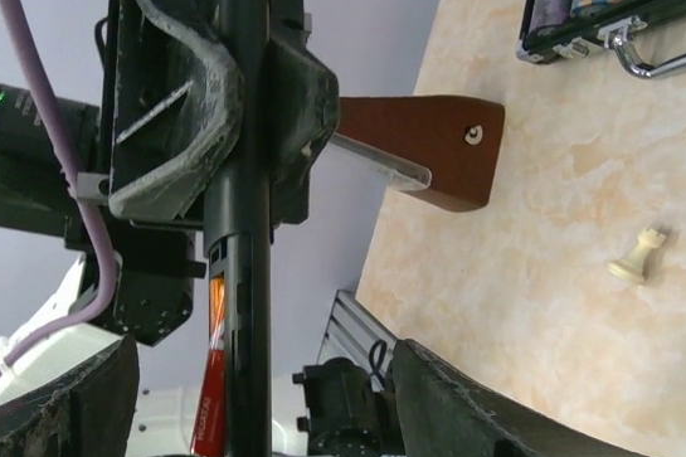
The red-orange battery at column 210, row 389 sideways from the fingers: how far (mm)? Format: JSON Count right as positive. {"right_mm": -13}
Determine whether the remote control at column 252, row 383 is within 50mm of the end-effector fingertips. Format: JSON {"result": true}
